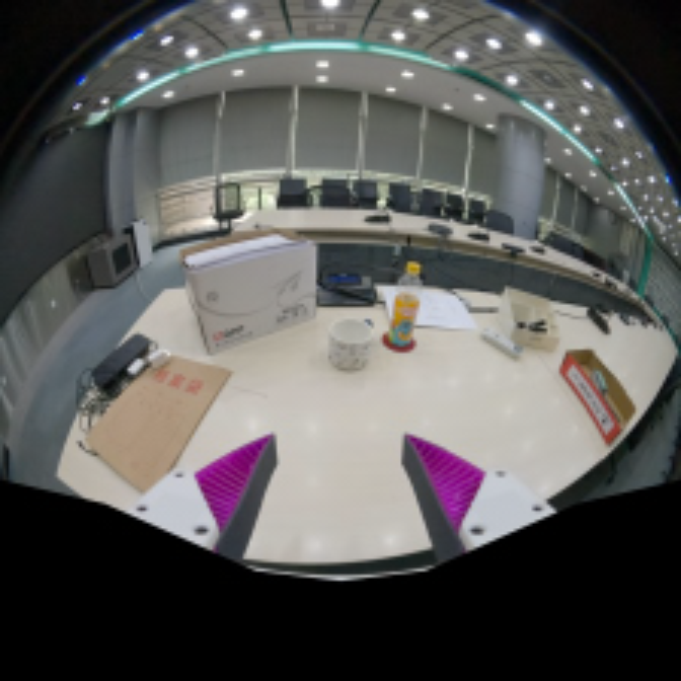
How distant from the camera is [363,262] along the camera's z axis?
88.48 inches

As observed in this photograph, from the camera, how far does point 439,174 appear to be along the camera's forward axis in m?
4.91

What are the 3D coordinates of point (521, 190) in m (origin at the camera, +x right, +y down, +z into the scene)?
(3.094, -2.564, 3.166)

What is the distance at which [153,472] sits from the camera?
32.6 cm

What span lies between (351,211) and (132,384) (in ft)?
8.10

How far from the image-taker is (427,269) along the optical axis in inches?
89.74

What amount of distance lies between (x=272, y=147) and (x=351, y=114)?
1700 millimetres

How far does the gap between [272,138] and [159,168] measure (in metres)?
2.27

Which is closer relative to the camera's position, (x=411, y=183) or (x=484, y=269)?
(x=484, y=269)

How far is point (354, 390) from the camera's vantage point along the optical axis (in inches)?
21.46

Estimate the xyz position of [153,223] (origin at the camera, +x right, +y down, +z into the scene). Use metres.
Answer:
(-3.464, -2.147, 3.612)

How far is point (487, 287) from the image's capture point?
244.4 centimetres

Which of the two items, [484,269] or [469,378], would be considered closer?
[469,378]

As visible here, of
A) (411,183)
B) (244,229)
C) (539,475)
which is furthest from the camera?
(411,183)

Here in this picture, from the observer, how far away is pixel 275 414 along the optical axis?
1.580ft

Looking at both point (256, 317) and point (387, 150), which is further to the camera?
point (387, 150)

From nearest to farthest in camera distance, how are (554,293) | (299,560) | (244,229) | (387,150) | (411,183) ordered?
(299,560) → (244,229) → (554,293) → (387,150) → (411,183)

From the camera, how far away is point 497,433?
453 millimetres

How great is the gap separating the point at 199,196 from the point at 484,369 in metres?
5.35

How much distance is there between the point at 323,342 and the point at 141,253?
158.45 inches

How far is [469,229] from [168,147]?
5.27m

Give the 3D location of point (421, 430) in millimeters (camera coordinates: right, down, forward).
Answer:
(151, 171, 466)

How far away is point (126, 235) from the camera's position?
8.612 feet
